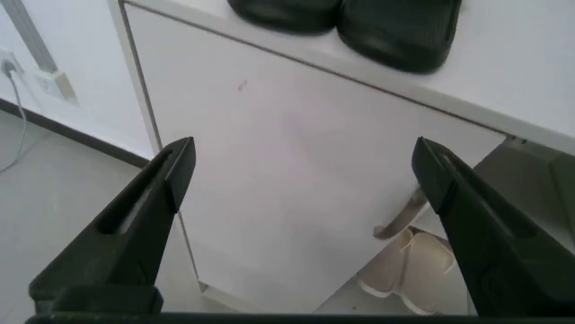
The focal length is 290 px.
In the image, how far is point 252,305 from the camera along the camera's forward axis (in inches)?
28.67

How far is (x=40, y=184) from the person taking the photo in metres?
0.85

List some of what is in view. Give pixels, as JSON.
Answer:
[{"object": "curved metal handle", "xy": [400, 216]}]

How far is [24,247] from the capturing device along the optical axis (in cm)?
74.6

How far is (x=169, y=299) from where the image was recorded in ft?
2.34

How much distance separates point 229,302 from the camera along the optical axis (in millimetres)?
730

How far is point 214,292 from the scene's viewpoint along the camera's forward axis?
0.74 m
